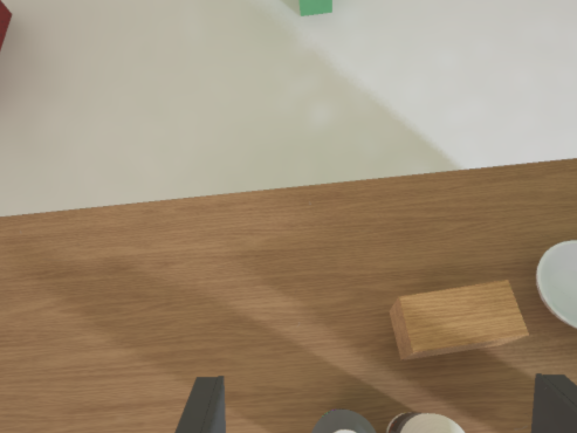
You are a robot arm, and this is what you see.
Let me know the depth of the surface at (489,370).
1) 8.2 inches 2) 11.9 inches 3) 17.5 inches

3)

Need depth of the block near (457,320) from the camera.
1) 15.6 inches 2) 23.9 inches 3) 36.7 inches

1)

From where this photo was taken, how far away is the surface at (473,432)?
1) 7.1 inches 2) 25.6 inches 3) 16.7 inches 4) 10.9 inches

3)

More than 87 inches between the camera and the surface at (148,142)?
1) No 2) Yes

1)

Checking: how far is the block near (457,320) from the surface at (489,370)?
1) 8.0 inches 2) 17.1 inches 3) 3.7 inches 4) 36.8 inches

3)

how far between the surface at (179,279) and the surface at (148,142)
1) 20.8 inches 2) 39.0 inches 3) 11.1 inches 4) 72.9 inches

2)

